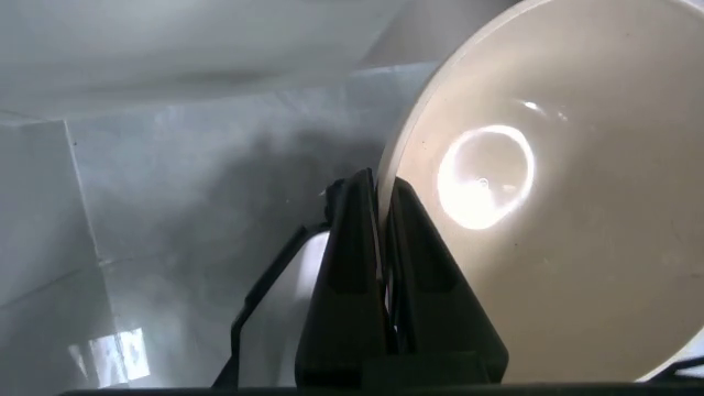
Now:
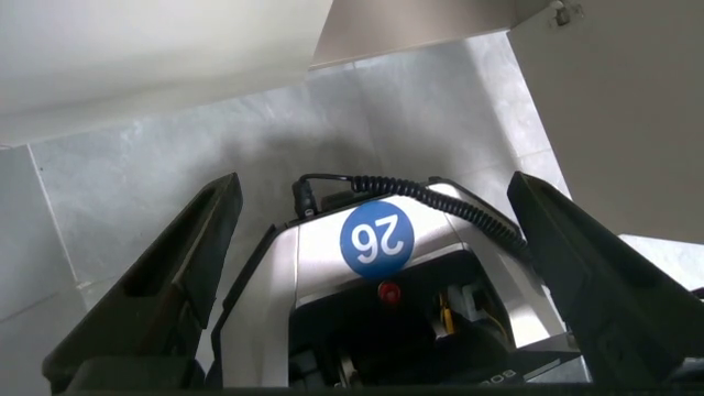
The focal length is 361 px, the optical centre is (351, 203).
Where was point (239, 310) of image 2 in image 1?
[261, 308]
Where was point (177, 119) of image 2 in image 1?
[212, 107]
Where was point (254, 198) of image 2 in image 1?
[280, 193]
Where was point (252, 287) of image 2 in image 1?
[276, 286]
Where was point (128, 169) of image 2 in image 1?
[158, 153]
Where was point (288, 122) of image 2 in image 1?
[321, 120]
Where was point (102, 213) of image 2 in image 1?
[130, 194]
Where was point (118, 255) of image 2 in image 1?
[141, 237]
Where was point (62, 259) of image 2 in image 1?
[86, 235]
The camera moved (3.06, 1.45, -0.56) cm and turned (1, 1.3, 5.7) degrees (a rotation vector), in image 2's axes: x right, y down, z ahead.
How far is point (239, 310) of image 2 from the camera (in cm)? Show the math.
In image 1: (261, 308)
Lens distortion: small
Without the rotation = (261, 308) rotated by (-1, -1.3, -5.7) degrees = (263, 324)
Disparity in x = 263 - 239 = 24 px
Pixels from centre = 263 - 351 = -88 px
Depth = (focal length · move right - pixels from centre · move ahead) / disparity = (361 · 3.06 - (-88) · (-0.56)) / 24 = (1104.66 - 49.28) / 24 = 1055.38 / 24 = 44.0 cm
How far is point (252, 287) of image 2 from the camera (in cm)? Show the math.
In image 1: (276, 286)
Lens distortion: small
Without the rotation = (276, 286) rotated by (-1, -1.3, -5.7) degrees = (276, 301)
Disparity in x = 276 - 252 = 24 px
Pixels from centre = 276 - 351 = -75 px
Depth = (focal length · move right - pixels from centre · move ahead) / disparity = (361 · 3.06 - (-75) · (-0.56)) / 24 = (1104.66 - 42) / 24 = 1062.66 / 24 = 44.3 cm
